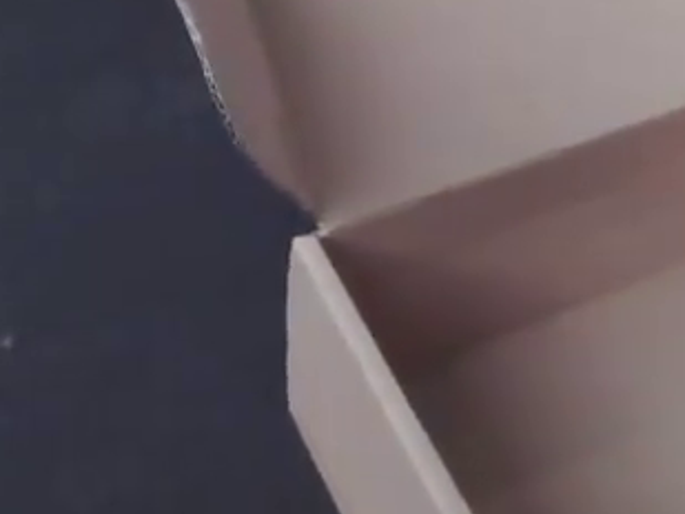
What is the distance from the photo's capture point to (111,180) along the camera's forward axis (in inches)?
16.71

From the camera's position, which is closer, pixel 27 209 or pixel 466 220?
pixel 466 220

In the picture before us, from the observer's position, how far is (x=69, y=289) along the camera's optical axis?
39.6 centimetres

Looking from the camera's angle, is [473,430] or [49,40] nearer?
[473,430]

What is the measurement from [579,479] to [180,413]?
124 millimetres

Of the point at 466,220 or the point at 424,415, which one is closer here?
the point at 466,220

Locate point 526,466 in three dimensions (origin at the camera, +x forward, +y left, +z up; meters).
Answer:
(0.367, -0.057, -0.065)

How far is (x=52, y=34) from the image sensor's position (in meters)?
0.47

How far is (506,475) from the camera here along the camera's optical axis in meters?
0.36

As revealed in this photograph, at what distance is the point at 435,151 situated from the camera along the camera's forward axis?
31.3cm

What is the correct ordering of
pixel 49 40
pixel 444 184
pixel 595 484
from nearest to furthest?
1. pixel 444 184
2. pixel 595 484
3. pixel 49 40

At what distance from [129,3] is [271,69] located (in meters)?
0.19

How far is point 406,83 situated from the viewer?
1.032 feet

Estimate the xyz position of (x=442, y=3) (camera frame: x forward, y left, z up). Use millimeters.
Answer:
(321, -27, 67)

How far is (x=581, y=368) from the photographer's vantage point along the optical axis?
1.276ft

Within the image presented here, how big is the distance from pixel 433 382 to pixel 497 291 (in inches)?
1.45

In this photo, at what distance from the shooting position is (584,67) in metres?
0.33

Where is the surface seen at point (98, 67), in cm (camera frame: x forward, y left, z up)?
(45.6, 9.3, 7.2)

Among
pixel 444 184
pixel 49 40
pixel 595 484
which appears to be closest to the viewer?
pixel 444 184

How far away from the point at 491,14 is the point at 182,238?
5.56 inches

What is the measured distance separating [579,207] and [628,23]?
5.6 cm

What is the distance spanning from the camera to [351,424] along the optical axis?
1.014ft

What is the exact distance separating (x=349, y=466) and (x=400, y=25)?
0.389ft
